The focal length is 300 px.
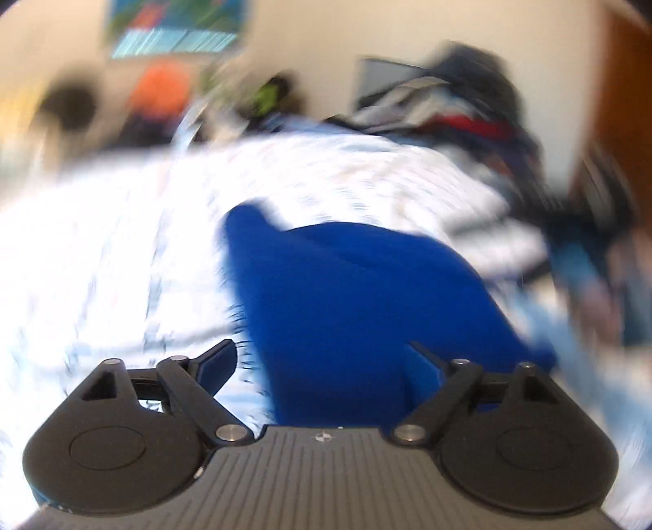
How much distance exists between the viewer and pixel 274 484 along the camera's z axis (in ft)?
0.15

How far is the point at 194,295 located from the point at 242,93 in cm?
238.4

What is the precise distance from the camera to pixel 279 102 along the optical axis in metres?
2.30

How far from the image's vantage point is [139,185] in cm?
41.3

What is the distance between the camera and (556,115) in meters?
1.31

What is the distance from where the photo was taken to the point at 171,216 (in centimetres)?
34.5

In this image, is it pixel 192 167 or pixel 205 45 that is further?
pixel 205 45

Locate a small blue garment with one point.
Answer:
(346, 294)

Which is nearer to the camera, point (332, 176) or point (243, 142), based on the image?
point (332, 176)

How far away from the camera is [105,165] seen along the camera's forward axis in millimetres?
485

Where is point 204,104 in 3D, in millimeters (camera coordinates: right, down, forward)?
(-313, -456, 682)

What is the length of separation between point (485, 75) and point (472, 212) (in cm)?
145.8

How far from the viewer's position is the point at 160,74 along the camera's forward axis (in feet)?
3.58

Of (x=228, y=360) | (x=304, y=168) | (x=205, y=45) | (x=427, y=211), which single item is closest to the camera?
(x=228, y=360)

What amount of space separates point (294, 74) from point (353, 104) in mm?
842

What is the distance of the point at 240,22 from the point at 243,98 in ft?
2.48

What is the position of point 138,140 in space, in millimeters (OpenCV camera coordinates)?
(-436, -319, 577)

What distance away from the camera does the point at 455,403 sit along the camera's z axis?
7.2 centimetres
